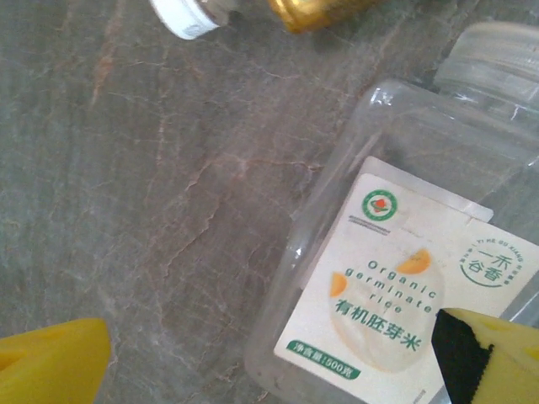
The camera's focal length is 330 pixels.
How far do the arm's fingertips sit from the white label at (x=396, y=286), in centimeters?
5.1 centimeters
